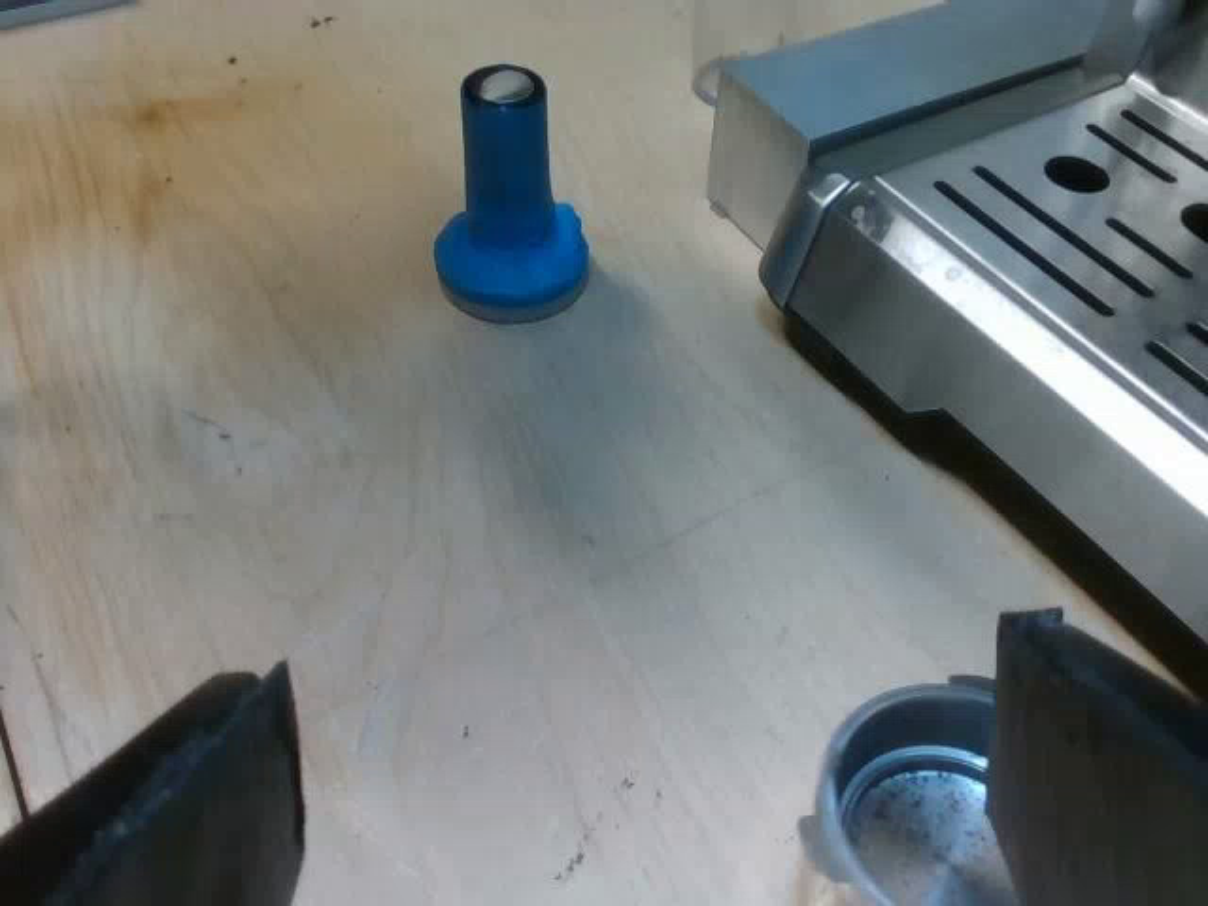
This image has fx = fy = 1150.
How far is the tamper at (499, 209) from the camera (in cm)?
34.9
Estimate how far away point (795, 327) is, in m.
0.378
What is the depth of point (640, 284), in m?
0.391
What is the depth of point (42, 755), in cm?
26.7
